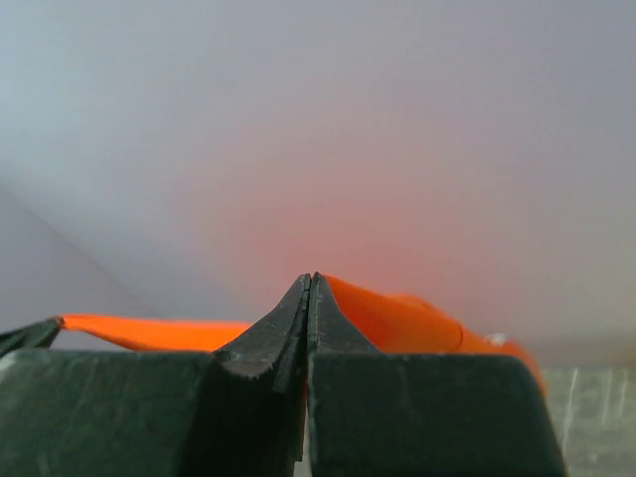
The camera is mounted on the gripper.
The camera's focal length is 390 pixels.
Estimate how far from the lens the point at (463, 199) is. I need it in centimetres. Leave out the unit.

45.9

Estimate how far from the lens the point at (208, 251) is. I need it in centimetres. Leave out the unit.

68.9

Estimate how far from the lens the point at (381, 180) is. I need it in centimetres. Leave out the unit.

47.4

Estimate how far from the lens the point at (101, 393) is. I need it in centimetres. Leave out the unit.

3.2

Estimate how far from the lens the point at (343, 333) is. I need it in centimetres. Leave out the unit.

9.0

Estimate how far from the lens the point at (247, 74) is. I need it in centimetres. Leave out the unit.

42.3

